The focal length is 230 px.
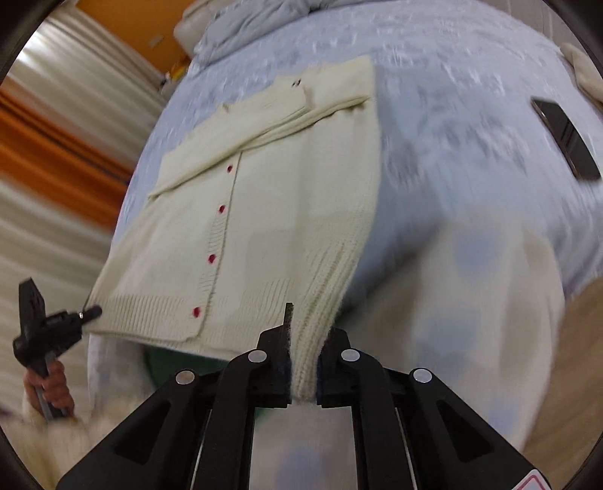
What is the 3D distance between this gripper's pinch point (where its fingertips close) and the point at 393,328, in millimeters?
108

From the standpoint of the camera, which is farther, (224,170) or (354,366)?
(224,170)

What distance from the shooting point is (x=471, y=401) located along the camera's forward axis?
136 millimetres

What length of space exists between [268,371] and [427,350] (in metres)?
0.17

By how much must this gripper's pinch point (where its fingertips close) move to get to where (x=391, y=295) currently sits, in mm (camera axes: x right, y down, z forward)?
(82, 3, 74)

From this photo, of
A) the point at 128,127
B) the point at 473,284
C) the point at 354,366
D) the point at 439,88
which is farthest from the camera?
the point at 128,127

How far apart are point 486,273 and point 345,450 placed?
215 millimetres

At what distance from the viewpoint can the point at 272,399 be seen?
0.06m

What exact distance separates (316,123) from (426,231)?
0.539ft

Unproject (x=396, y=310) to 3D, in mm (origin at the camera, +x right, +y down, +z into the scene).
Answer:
(86, 52, 197)

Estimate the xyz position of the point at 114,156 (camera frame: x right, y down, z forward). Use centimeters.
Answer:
(-131.6, -68.0, 112.4)

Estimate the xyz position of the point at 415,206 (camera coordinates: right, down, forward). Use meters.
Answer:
(0.121, -0.050, 0.225)

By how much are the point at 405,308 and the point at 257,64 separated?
78.8 cm

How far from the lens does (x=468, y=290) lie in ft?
0.56

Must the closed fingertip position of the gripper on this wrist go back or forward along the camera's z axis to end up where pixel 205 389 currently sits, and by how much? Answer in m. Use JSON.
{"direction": "back", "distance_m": 0.065}

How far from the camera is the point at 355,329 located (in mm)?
209

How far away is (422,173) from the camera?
0.23 m

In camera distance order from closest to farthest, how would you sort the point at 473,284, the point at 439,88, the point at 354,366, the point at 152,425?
the point at 152,425, the point at 354,366, the point at 473,284, the point at 439,88

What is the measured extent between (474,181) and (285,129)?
0.732ft

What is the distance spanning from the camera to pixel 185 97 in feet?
2.57

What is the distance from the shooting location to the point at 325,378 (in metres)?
0.07

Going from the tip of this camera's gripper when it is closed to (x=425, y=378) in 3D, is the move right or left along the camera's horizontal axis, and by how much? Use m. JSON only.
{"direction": "right", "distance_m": 0.039}

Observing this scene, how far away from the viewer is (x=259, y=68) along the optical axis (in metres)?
0.54

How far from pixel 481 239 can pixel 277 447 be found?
305mm

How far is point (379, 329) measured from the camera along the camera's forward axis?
19.9 centimetres

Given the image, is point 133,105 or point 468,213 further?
point 133,105

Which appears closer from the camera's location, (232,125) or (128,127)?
(232,125)
